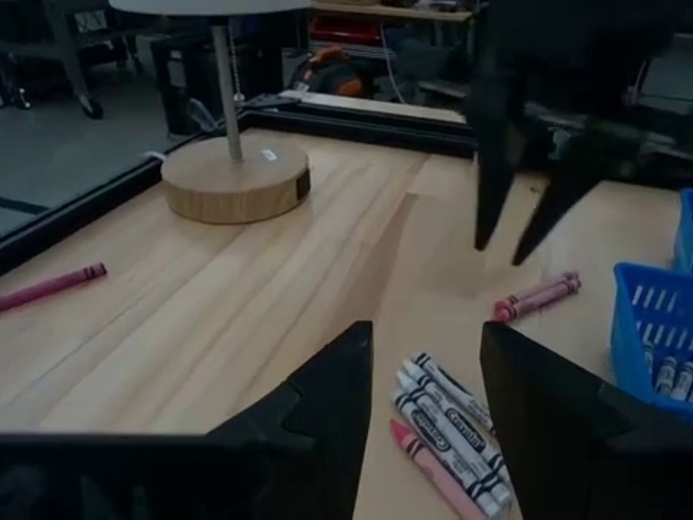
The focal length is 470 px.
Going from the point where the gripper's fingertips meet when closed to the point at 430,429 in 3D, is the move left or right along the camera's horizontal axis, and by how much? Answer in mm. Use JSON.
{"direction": "right", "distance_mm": 24}

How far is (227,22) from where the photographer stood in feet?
1.321

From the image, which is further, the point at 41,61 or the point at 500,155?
the point at 41,61

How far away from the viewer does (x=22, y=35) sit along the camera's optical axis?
3257mm

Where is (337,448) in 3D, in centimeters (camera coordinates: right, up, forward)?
(-0.1, -2.6, 6.5)

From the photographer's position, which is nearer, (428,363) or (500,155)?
(500,155)

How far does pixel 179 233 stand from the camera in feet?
1.374

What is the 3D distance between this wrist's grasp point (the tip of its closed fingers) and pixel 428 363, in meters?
0.178

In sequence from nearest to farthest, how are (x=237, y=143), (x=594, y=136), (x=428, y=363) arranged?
(x=594, y=136), (x=428, y=363), (x=237, y=143)

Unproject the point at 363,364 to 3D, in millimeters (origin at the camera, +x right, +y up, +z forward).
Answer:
(3, -19, 83)

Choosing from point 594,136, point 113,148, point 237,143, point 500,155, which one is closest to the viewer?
point 594,136

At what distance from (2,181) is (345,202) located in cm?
259.5

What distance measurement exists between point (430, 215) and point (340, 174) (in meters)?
0.130

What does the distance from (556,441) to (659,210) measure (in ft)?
1.602

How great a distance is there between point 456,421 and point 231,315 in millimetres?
167

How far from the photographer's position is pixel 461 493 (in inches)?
8.32

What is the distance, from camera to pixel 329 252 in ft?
1.283

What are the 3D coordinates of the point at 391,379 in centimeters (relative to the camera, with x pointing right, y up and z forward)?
(2.8, -7.1, 27.6)

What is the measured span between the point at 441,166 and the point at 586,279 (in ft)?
0.772

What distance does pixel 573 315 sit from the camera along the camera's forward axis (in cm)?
32.2

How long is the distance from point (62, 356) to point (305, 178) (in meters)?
0.251

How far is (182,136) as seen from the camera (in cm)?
301.5

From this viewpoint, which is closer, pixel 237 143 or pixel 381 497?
pixel 381 497

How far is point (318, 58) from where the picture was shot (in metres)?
2.171

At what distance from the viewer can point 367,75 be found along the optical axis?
2.257m

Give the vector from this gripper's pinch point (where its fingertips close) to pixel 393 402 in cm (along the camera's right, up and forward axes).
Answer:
(0.7, -6.0, 15.3)

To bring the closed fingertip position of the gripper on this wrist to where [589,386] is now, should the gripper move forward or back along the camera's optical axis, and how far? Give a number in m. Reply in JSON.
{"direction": "back", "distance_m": 0.039}
